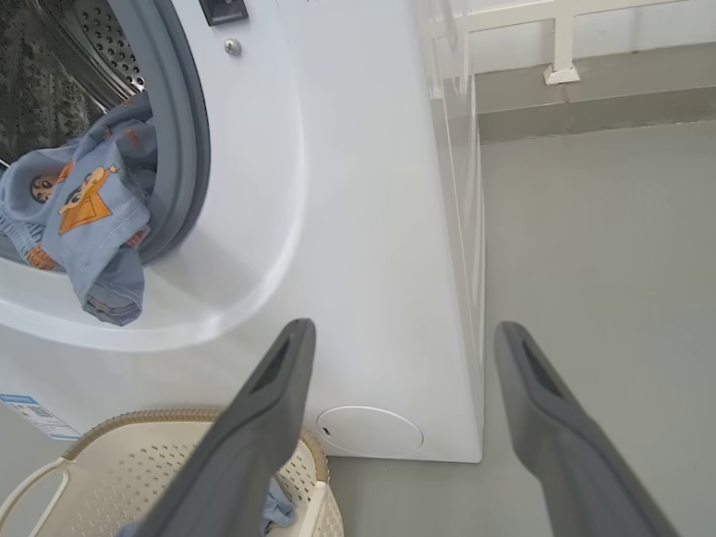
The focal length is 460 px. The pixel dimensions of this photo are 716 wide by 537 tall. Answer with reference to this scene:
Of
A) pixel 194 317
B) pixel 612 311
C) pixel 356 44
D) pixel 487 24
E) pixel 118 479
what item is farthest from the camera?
pixel 487 24

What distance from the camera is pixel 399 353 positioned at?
0.346 meters

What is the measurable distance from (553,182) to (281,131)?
670 millimetres

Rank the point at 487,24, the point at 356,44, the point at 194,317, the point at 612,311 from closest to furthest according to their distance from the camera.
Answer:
the point at 356,44
the point at 194,317
the point at 612,311
the point at 487,24

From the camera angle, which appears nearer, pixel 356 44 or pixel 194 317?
pixel 356 44

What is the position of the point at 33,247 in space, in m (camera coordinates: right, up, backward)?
(-0.228, 0.015, -0.332)

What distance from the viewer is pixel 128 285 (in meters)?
0.311

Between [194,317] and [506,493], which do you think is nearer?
[194,317]

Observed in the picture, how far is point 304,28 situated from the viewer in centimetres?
20.0

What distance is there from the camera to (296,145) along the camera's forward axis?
9.99 inches

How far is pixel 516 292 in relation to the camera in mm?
622

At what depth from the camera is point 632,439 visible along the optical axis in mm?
437

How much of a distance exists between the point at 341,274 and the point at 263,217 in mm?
64

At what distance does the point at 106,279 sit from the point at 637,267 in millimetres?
622

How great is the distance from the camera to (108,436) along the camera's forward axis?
46.9 centimetres

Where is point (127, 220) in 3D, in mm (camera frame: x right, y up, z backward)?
(-144, 30, -294)

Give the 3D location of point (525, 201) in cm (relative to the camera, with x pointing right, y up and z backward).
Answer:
(29.5, 11.6, -77.1)

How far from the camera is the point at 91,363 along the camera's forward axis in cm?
45.2

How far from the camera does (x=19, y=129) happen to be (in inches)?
17.72

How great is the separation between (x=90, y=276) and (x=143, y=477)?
1.037 ft

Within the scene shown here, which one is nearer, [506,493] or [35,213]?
[35,213]

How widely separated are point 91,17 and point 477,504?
686mm

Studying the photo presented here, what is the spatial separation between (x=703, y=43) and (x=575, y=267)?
0.709 meters
